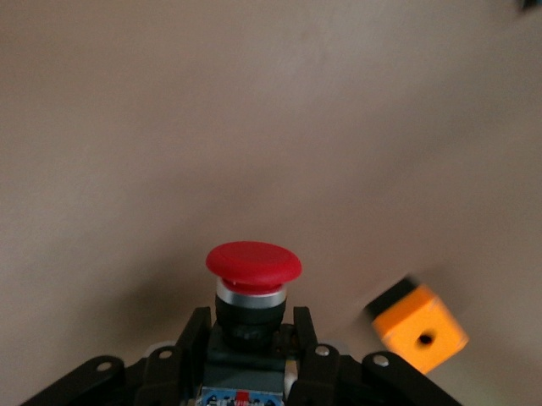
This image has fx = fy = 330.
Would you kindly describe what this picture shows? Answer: A red mushroom-shaped push button sits among black gripper parts at the bottom, with an orange and black block to the right, against a plain beige-grey surface.
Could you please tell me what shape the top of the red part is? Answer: It is round and slightly domed, like a mushroom cap.
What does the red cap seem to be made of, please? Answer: Probably plastic
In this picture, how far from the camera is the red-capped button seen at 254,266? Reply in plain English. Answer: Estimated at 0.126 metres.
